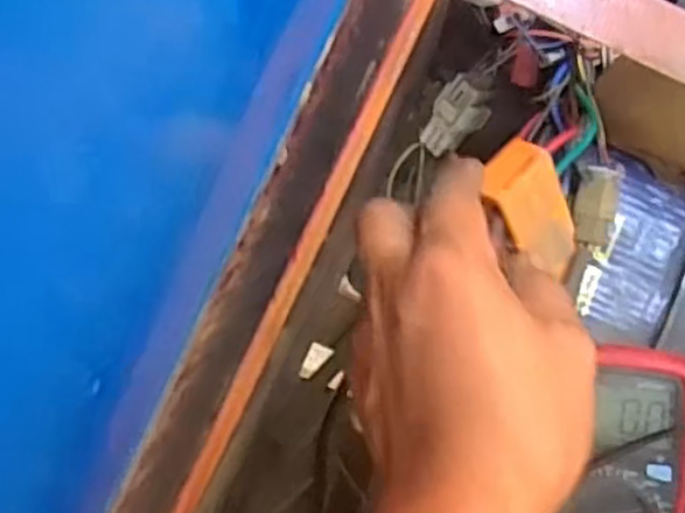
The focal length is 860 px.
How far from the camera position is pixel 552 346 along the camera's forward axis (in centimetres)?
28.2

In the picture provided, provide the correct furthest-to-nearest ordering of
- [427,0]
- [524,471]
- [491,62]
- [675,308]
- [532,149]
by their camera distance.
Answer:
[491,62] > [675,308] > [532,149] > [427,0] > [524,471]

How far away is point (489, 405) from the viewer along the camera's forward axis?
0.271 metres

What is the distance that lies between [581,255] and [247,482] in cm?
35.4

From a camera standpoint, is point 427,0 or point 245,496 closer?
point 427,0

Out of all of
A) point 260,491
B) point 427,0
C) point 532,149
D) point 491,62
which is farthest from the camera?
point 260,491

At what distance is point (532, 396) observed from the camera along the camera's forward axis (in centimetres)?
27.2

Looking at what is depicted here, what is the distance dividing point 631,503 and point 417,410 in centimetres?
14.7

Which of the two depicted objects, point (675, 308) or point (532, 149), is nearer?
point (532, 149)

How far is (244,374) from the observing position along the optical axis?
1.049 ft

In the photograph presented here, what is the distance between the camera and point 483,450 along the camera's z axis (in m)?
0.266

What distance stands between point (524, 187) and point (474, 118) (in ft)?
0.428

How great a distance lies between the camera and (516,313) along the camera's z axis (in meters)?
0.283

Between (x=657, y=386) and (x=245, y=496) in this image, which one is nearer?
(x=657, y=386)

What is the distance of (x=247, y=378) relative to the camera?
1.048 feet

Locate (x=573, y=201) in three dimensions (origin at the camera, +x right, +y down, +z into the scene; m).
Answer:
(0.109, -0.026, 0.394)

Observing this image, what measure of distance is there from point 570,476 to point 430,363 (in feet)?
0.188

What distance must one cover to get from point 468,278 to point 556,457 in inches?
2.49

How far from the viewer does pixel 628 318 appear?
0.418m

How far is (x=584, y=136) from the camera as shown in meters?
0.389

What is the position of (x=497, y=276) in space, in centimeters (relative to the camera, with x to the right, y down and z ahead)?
(5.4, 0.7, 29.3)

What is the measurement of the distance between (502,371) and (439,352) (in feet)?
0.070

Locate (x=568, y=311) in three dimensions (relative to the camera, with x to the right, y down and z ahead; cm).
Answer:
(8.2, 2.0, 30.4)
